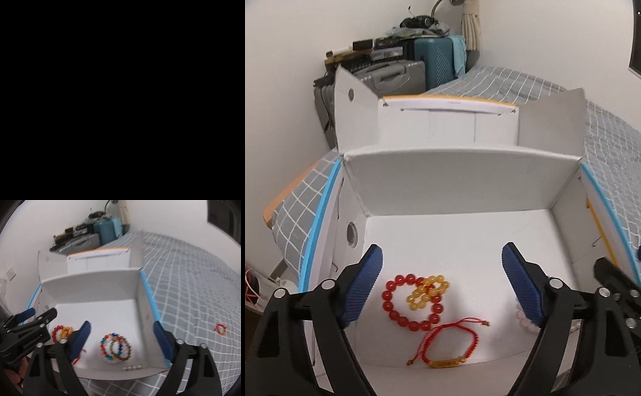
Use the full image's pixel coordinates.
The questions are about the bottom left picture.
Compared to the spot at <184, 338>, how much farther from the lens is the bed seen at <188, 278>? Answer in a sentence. The bed seen at <188, 278> is 0.204 m farther back.
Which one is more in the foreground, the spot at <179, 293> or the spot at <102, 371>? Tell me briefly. The spot at <102, 371>, it seems.
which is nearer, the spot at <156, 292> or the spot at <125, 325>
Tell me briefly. The spot at <125, 325>, I think.
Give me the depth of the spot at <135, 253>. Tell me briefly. Maybe 0.321 m.
